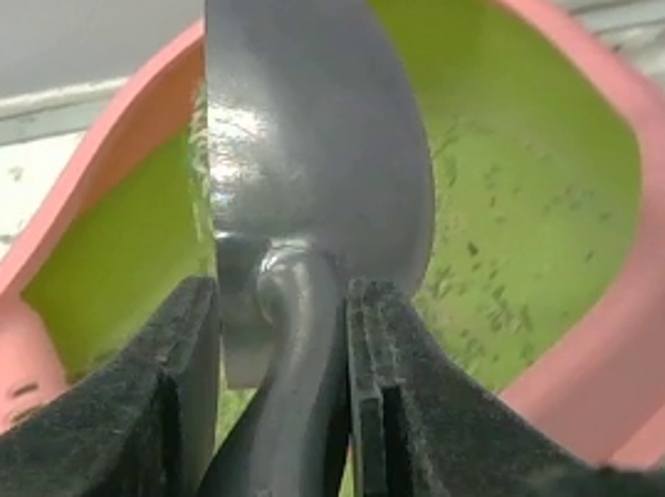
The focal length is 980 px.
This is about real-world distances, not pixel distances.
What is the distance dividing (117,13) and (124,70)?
0.203 feet

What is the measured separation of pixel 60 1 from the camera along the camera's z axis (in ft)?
1.928

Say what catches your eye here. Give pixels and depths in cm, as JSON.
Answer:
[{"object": "grey metal scoop", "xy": [307, 139], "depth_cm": 15.9}]

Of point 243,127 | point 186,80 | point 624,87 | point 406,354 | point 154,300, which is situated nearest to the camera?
point 406,354

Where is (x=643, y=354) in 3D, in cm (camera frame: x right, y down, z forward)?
(10.5, 3.6, 33.2)

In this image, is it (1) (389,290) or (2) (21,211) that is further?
(2) (21,211)

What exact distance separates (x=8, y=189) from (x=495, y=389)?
0.358 meters

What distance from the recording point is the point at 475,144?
1.725ft

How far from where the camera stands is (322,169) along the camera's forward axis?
15.9 cm

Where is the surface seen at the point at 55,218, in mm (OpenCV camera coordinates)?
(-130, -14, 456)

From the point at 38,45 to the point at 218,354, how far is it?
54.2 centimetres

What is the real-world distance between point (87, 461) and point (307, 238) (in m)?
0.079

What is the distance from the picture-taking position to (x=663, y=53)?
0.512m

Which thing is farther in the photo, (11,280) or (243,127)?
(11,280)

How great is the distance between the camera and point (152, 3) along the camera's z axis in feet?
1.926

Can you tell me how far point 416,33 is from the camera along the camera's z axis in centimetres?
51.4

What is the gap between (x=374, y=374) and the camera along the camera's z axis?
105mm

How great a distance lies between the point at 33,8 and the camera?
1.957 ft
